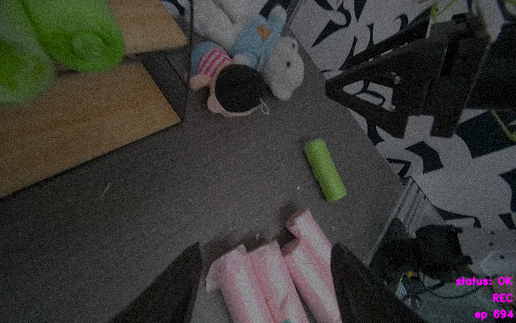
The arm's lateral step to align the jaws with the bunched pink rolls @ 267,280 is 0.007 metres to the right.
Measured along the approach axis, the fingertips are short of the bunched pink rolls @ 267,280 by 0.097 metres.
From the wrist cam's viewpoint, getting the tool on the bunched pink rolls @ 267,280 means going down.
